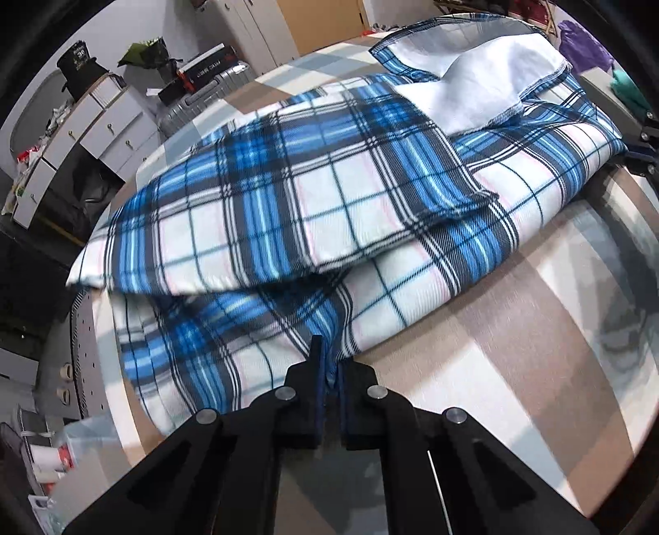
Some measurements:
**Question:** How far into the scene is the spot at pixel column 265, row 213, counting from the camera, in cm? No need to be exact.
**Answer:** 12 cm

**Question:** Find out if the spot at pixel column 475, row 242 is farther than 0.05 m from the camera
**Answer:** Yes

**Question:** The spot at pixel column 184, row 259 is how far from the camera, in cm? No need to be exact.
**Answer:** 12 cm

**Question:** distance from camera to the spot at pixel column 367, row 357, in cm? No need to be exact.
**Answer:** 13 cm

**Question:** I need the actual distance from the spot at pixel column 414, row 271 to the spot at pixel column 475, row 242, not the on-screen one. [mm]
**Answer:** 35 mm

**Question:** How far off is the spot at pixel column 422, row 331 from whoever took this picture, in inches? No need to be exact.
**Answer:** 5 in

